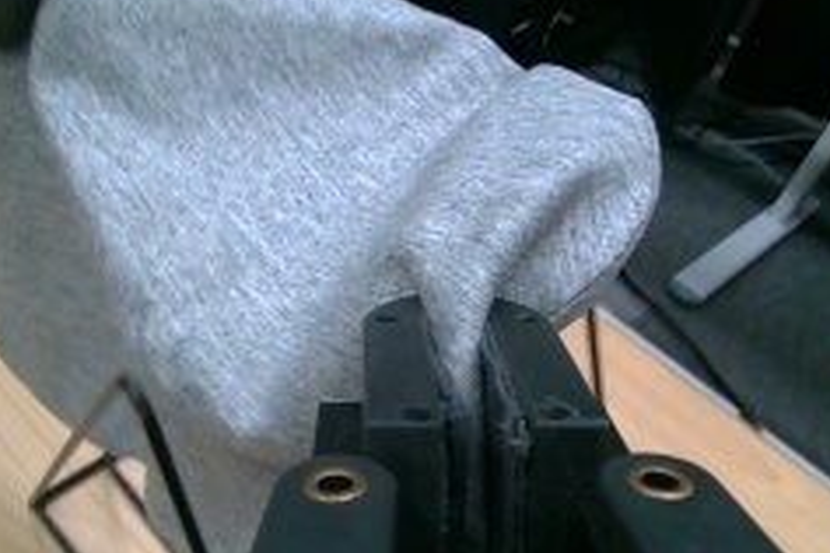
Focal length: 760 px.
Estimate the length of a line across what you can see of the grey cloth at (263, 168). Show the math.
Real span ≈ 14.1 cm
Opposite edges: (37, 394), (421, 11)
Apparent span = sqrt((421 - 37)^2 + (394 - 11)^2) = 542 px
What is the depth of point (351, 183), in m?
0.17
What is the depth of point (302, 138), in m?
0.18
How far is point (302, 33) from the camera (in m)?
0.18
